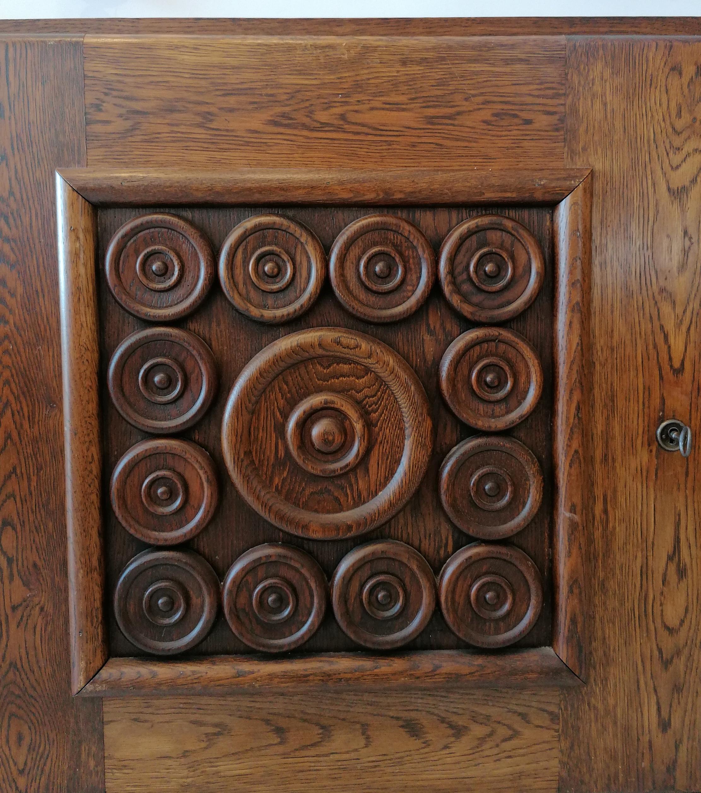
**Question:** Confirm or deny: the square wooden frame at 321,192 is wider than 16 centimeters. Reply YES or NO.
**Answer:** YES.

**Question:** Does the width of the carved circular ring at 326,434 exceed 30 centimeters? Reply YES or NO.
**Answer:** NO.

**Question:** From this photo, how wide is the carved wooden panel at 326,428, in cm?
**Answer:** Close to 29.4 centimeters.

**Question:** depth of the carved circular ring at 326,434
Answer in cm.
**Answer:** About 49.8 centimeters from the camera.

